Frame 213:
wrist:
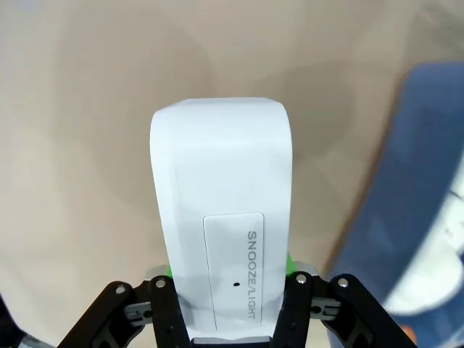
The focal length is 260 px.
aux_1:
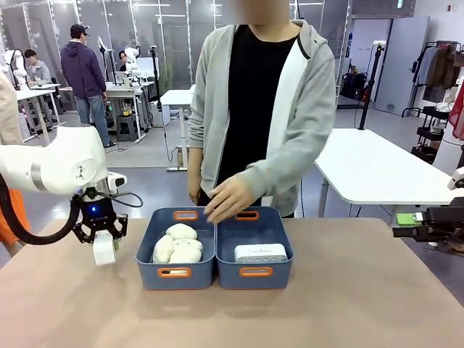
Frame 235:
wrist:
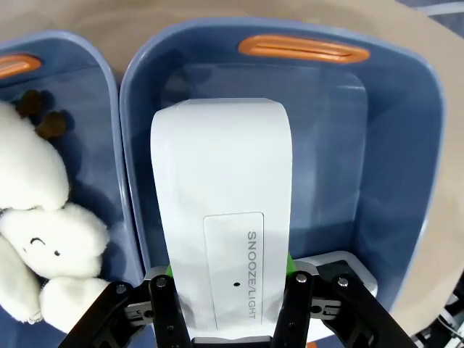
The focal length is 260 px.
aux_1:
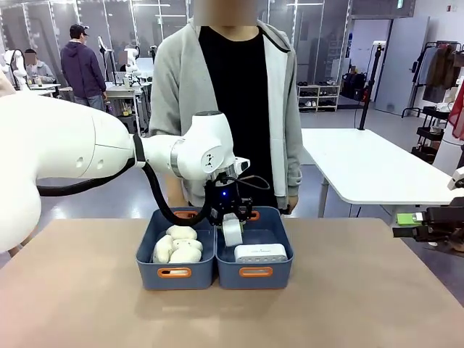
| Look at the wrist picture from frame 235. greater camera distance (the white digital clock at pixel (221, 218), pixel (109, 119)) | pixel (109, 119) |
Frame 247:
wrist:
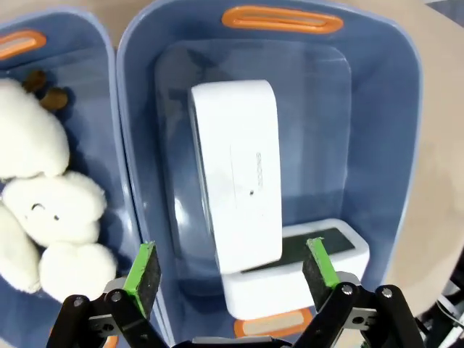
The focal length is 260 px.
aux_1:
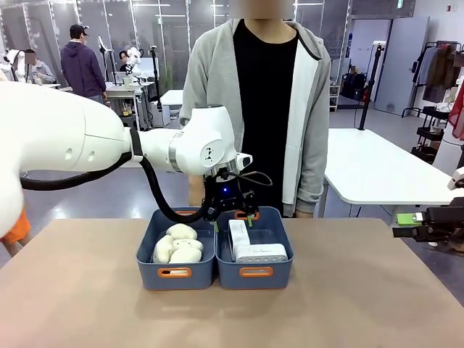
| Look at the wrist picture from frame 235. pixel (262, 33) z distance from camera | 11.5 centimeters |
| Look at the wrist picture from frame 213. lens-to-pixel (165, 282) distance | 10.6 centimeters |
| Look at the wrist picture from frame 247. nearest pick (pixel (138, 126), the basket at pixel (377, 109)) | pixel (138, 126) |
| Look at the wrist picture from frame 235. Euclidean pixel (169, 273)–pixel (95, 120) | 13.2 centimeters |
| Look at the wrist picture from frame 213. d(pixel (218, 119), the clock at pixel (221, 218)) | 3.4 centimeters |
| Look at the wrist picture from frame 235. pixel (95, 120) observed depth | 17.7 centimeters |
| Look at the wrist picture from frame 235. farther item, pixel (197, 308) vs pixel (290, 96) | pixel (290, 96) |
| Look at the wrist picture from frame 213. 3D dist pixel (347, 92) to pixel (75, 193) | 24.3 centimeters |
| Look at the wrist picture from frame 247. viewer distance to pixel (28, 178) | 16.3 centimeters |
